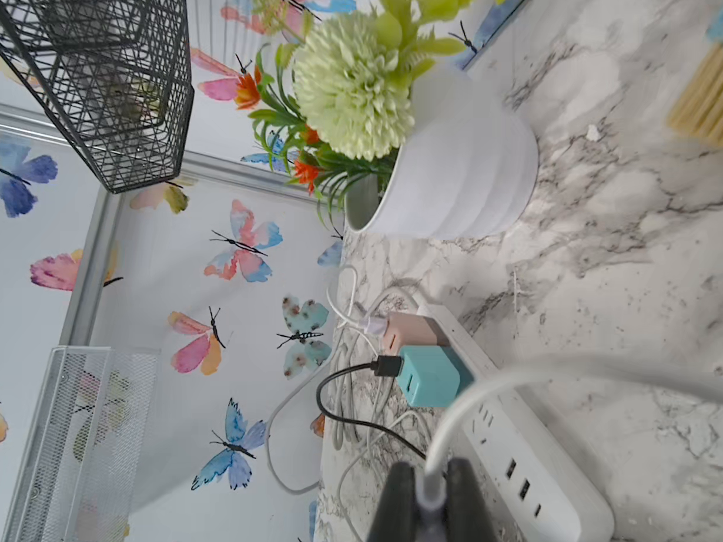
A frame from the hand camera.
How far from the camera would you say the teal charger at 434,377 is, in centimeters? Approx. 27 centimeters.
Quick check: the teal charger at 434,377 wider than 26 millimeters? Yes.
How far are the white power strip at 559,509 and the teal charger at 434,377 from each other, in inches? Approx. 4 inches.
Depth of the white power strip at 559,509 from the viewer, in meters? Approx. 0.20 meters.
